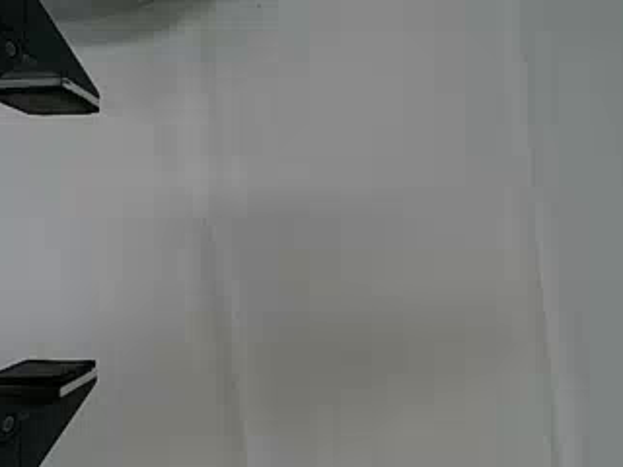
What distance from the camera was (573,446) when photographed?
38.7 cm

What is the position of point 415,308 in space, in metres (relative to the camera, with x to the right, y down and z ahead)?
(0.082, 0.059, 0.337)

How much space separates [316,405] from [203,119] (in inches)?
8.74

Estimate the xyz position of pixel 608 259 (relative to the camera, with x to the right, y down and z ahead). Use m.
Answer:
(0.278, 0.025, 0.407)

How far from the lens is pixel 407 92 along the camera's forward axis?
0.341m

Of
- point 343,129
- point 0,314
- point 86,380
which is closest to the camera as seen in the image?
point 86,380

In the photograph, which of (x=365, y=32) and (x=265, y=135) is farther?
(x=365, y=32)

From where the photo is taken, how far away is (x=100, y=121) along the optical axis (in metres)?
0.268

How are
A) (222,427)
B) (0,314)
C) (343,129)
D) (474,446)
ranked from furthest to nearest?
(474,446) → (343,129) → (222,427) → (0,314)

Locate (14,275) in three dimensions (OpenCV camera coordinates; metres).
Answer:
(-0.185, 0.026, 0.250)

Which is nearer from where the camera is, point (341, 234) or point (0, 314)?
point (0, 314)

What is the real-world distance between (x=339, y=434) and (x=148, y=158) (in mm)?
243

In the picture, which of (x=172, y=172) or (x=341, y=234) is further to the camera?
(x=341, y=234)

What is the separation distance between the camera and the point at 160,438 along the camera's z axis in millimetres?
274

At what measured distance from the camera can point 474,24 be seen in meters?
0.363

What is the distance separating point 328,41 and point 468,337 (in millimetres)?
261

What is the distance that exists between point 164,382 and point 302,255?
0.129 m

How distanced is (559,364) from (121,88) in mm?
424

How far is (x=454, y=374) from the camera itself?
0.347m

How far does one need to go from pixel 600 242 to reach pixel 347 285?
0.851 feet

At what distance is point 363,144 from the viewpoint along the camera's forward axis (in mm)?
327

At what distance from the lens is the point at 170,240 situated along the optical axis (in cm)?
27.9

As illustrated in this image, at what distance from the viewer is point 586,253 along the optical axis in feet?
1.307
